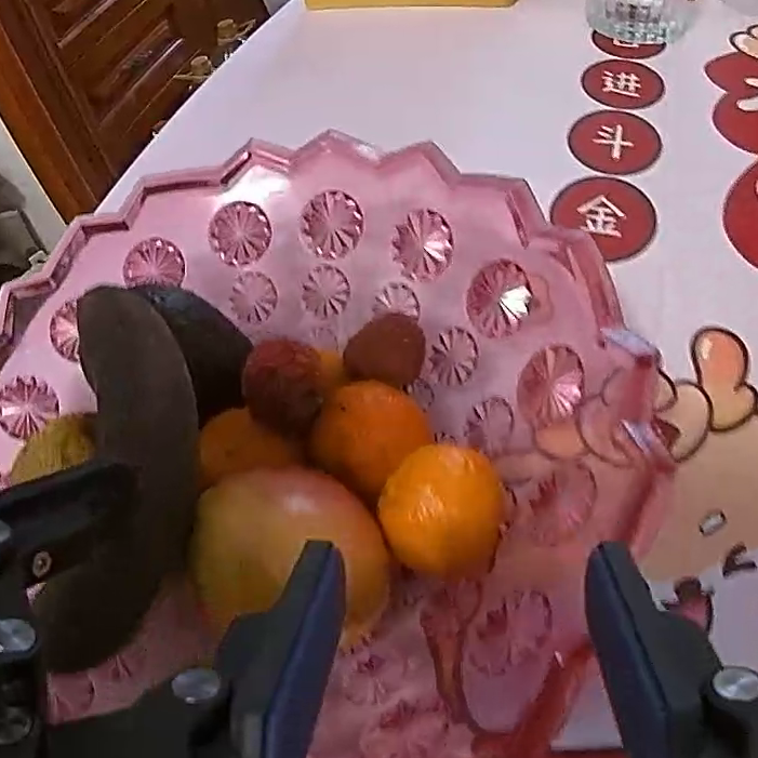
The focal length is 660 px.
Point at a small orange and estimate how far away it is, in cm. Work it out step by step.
Location: (440, 507)
Edges: (428, 573), (452, 444)
Size in the image = √((452 - 428)² + (573 - 444)²) = 131 px
Actual size ≈ 4.0 cm
Distance from the camera = focal length · actual size / size in the image = 660 · 4.0 / 131 = 20.2 cm
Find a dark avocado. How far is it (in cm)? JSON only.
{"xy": [212, 346], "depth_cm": 23.5}
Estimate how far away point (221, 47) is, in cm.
137.5
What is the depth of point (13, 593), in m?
0.082
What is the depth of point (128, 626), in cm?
16.3
